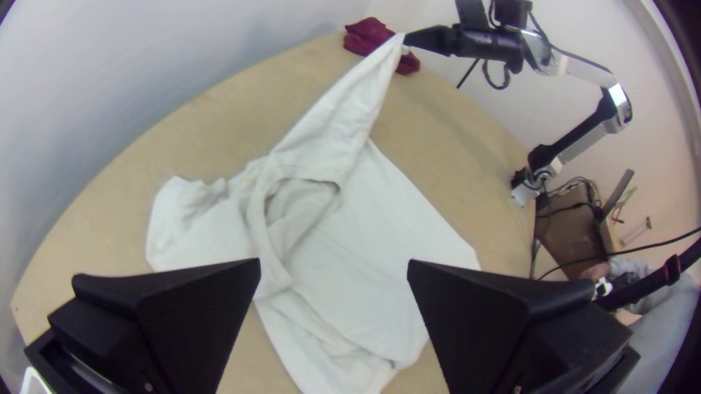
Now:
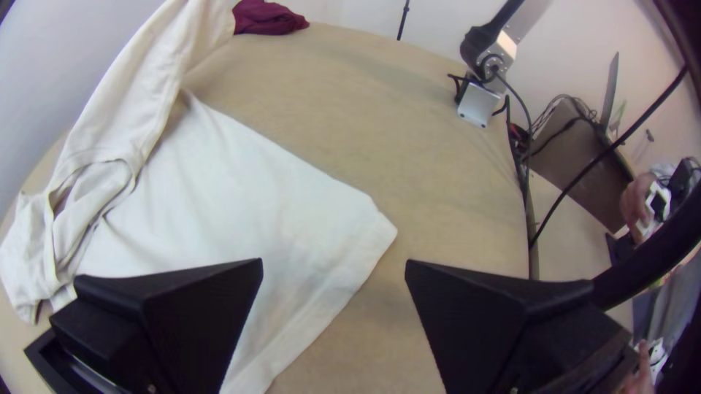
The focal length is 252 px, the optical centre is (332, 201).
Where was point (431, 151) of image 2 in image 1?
[495, 222]
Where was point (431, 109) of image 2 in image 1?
[498, 189]
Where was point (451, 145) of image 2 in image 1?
[504, 219]
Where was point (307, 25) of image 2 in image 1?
[418, 69]
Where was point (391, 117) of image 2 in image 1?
[479, 193]
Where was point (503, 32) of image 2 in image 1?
[557, 158]
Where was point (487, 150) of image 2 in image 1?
[520, 225]
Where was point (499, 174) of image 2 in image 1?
[523, 242]
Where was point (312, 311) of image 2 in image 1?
hidden
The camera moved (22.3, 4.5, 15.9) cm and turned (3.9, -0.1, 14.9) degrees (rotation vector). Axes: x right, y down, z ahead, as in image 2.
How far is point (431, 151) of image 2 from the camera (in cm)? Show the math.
In image 1: (495, 222)
Lens distortion: too large to triangulate
Depth by eye ≈ 28.4 cm
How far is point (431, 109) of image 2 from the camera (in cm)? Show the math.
In image 1: (498, 189)
Lens distortion: too large to triangulate
Depth by eye ≈ 34.2 cm
